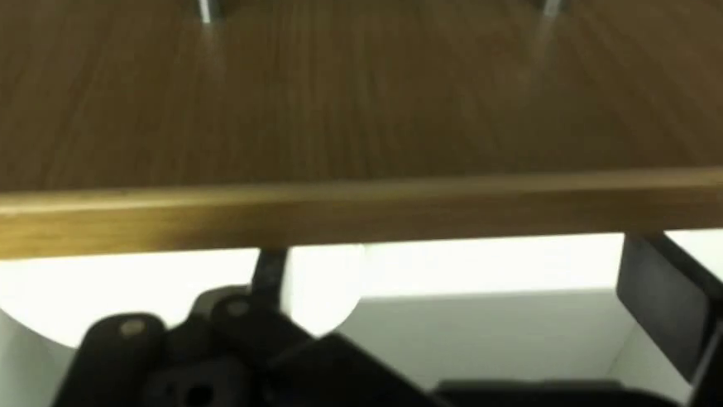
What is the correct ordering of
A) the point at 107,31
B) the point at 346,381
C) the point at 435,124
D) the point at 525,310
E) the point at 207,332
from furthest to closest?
the point at 525,310 > the point at 107,31 > the point at 435,124 > the point at 207,332 > the point at 346,381

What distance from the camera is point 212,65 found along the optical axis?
154mm

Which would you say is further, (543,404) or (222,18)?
(222,18)

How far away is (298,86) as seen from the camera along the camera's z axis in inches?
5.86

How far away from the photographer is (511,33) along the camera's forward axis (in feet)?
0.55

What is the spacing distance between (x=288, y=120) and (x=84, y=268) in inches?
7.87

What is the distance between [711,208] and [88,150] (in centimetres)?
13.7

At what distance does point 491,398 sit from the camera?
97 millimetres

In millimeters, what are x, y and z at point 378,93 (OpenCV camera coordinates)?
(4, -27, 147)

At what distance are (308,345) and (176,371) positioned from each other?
28mm

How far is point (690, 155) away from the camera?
13.5 centimetres

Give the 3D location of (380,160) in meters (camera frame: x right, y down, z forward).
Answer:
(0.004, -0.009, 0.131)

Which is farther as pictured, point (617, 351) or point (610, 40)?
point (617, 351)

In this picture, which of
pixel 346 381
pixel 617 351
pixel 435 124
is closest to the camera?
pixel 346 381

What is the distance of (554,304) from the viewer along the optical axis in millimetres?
383

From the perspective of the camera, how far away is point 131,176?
12.5 cm

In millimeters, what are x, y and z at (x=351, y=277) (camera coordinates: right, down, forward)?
(-5, 35, 293)

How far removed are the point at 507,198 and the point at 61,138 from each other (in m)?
0.10

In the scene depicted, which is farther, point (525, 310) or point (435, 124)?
point (525, 310)

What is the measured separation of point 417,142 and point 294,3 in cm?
7.0

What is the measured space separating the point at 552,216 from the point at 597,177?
0.01 m

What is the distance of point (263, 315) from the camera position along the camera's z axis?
0.11 meters

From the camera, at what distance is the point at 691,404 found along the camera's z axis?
0.09 meters
